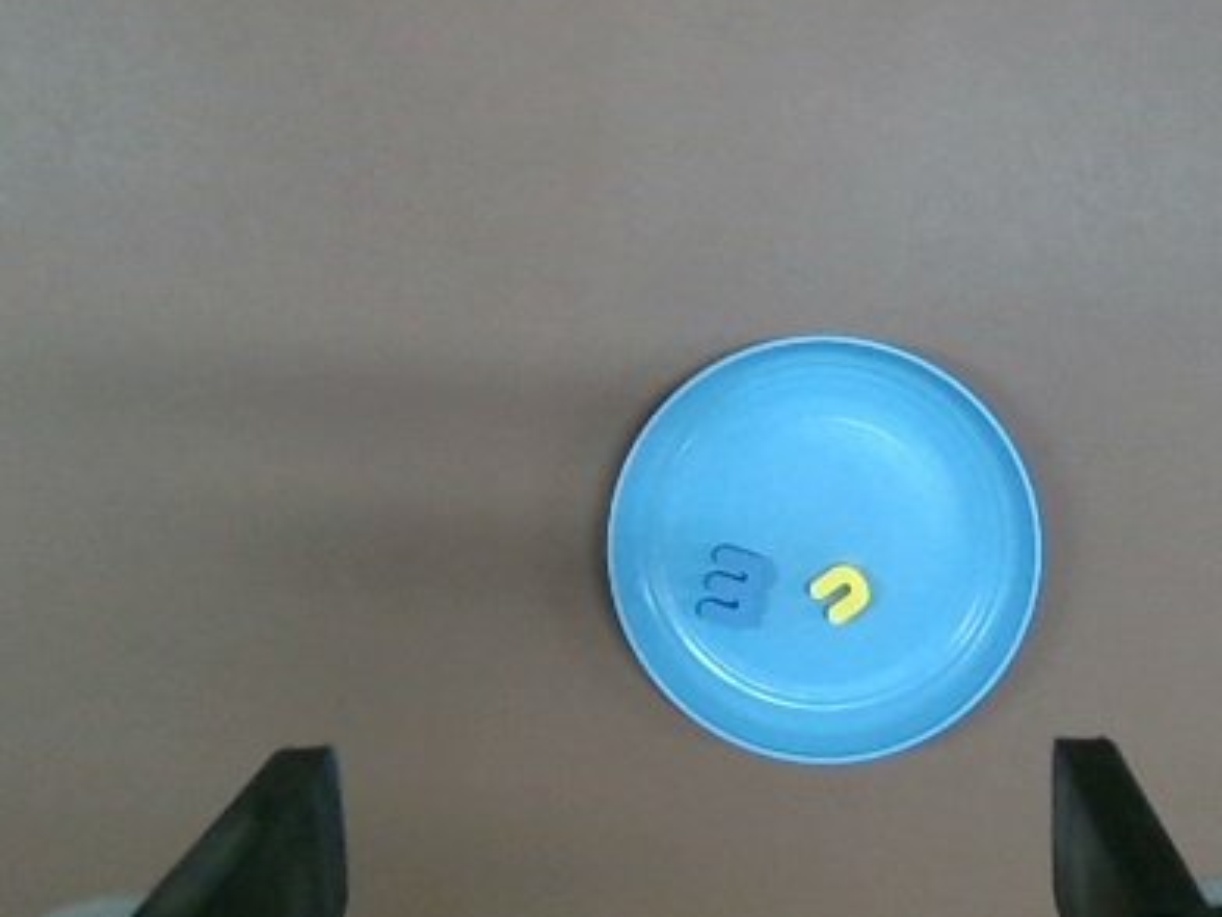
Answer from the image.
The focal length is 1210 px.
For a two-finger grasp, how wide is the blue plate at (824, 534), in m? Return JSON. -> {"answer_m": 0.196}
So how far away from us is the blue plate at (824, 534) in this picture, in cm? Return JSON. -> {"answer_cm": 56.4}
